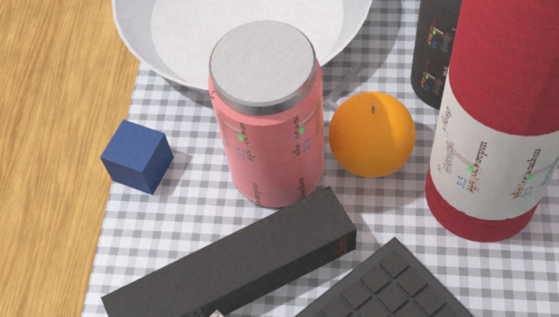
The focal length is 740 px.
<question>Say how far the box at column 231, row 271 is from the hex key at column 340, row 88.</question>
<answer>204 mm</answer>
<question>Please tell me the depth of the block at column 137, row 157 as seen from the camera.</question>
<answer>598 mm</answer>
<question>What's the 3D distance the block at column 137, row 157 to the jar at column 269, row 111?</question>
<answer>154 mm</answer>
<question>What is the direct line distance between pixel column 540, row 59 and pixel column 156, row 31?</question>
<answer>417 mm</answer>
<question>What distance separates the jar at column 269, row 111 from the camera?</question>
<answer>491 mm</answer>
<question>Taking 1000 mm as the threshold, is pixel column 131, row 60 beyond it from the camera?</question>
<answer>yes</answer>
